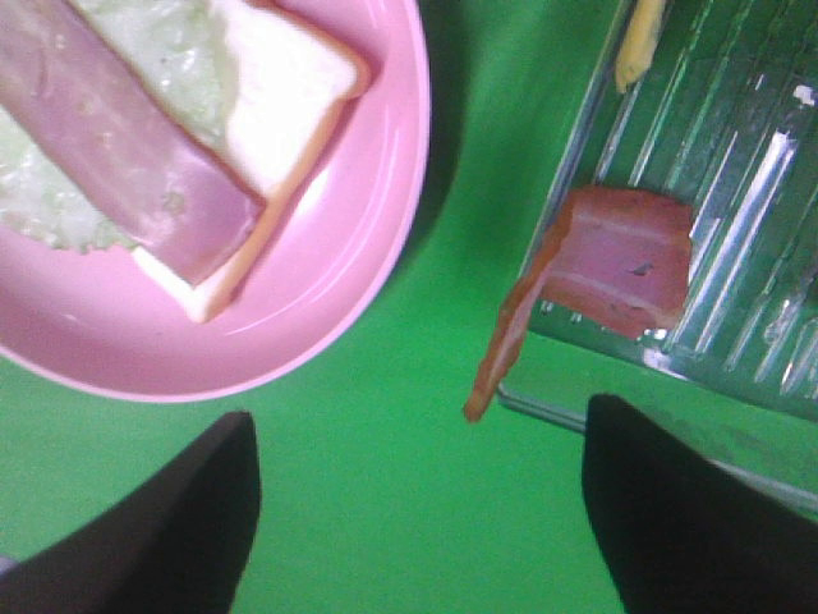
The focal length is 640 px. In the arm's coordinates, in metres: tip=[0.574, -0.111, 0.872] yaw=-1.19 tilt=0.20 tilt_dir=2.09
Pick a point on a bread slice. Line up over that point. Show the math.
Bread slice: at (299, 76)
Spot straight below the gripper: (468, 245)
Offset right in the image ≈ -0.056 m
Offset up in the image ≈ 0.058 m
Image right, in the arm's axes = (cos(yaw), sin(yaw)) = (cos(-1.19), sin(-1.19)) = (0.372, -0.928)
Image up, in the arm's axes = (-sin(yaw), cos(yaw)) = (0.928, 0.372)
Move = offset right × image right + offset up × image up = -0.056 × (0.372, -0.928) + 0.058 × (0.928, 0.372) = (0.033, 0.074) m
Target = tip + move = (0.574, -0.111) + (0.033, 0.074) = (0.607, -0.037) m
Distance to move = √(0.033² + 0.074²) = 0.081 m
Already lined up (within 0.02 m)? 0.081 ≥ 0.02, so no
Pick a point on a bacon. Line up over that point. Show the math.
Bacon: at (69, 90)
Spot straight below the gripper: (468, 245)
Offset right in the image ≈ -0.135 m
Offset up in the image ≈ 0.050 m
Image right, in the arm's axes = (cos(yaw), sin(yaw)) = (cos(-1.19), sin(-1.19)) = (0.372, -0.928)
Image up, in the arm's axes = (-sin(yaw), cos(yaw)) = (0.928, 0.372)
Move = offset right × image right + offset up × image up = -0.135 × (0.372, -0.928) + 0.050 × (0.928, 0.372) = (-0.004, 0.144) m
Target = tip + move = (0.574, -0.111) + (-0.004, 0.144) = (0.570, 0.033) m
Distance to move = √((-0.004)² + 0.144²) = 0.144 m
Already lined up (within 0.02 m)? 0.144 ≥ 0.02, so no
